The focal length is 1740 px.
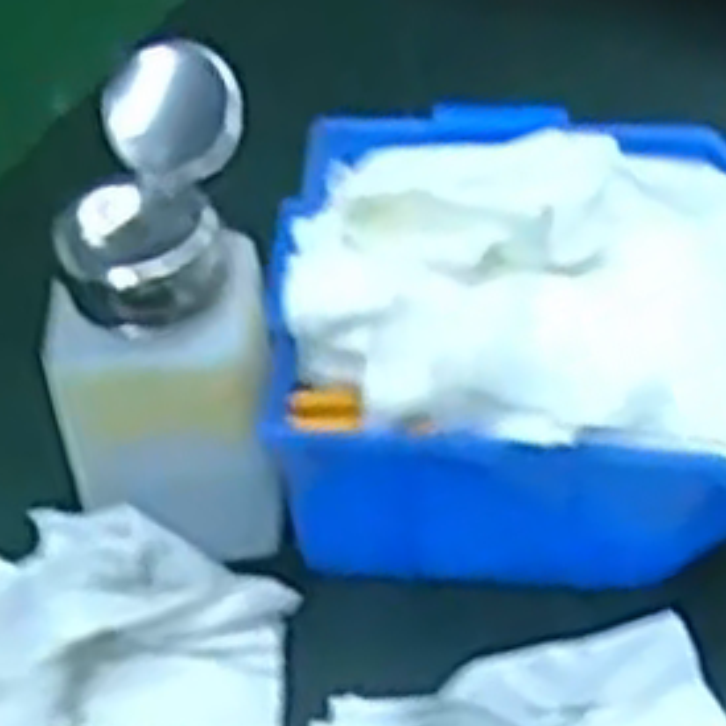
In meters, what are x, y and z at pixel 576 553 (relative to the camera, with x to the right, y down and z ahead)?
(0.056, 0.050, 0.453)

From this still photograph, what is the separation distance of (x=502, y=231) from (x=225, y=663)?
13.3 centimetres

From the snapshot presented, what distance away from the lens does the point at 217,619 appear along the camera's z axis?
1.479 ft

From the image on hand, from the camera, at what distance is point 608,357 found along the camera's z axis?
41.8 centimetres

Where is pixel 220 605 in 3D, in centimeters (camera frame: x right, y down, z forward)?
(-3.7, 6.3, 45.0)

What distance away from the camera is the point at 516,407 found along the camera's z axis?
0.41m

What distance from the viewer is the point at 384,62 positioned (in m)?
0.69

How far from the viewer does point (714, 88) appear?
649 mm

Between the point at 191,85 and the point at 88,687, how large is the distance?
0.15 m

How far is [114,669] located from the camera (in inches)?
17.59

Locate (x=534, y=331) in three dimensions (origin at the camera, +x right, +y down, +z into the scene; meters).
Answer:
(0.041, -0.007, 0.413)

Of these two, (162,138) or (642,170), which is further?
(642,170)

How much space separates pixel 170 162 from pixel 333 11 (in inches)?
10.86

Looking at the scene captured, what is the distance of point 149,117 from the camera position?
16.73 inches

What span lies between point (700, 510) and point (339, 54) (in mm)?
318

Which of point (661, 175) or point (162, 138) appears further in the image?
point (661, 175)

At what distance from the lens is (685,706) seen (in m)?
0.43

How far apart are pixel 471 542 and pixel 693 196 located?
110mm

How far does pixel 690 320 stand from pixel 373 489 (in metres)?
0.09

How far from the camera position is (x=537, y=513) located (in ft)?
1.48
